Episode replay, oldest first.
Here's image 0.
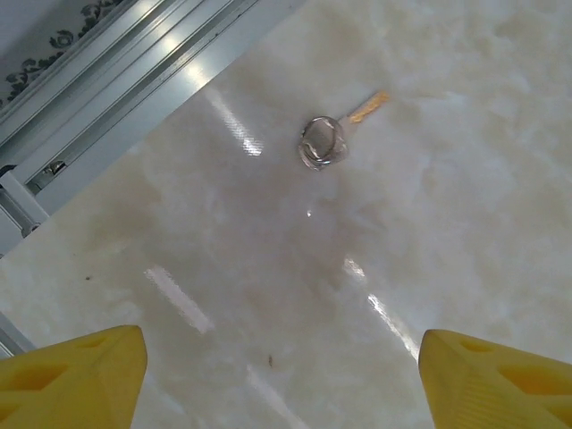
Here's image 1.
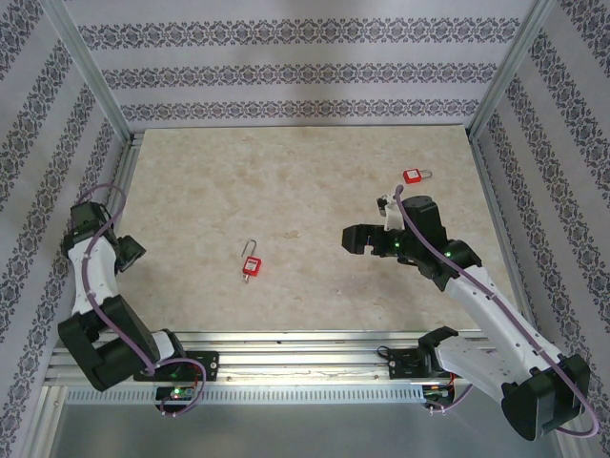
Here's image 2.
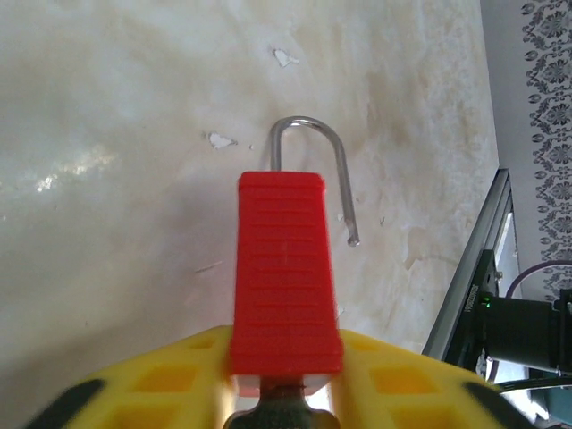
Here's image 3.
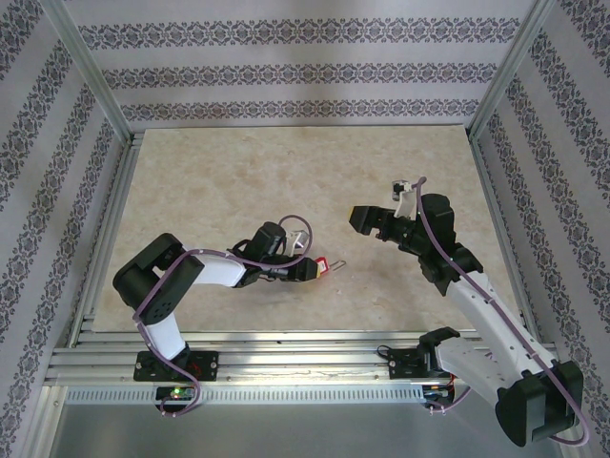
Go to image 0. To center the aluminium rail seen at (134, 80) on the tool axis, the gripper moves 81mm left and 55mm up.
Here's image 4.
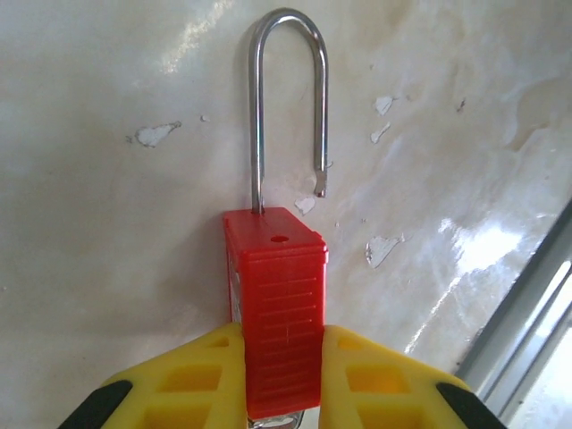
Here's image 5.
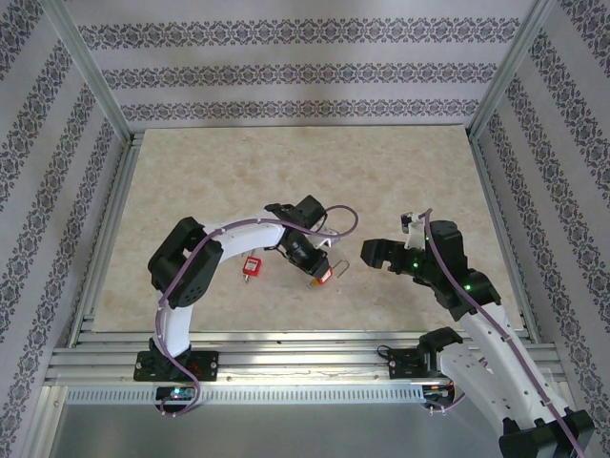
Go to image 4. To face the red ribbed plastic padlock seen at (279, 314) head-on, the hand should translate 1mm left and 16mm up.
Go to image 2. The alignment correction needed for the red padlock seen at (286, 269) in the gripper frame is 1mm right and 32mm up.
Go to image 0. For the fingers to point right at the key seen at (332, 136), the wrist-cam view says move up.
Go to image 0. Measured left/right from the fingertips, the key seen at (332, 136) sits 25mm right.
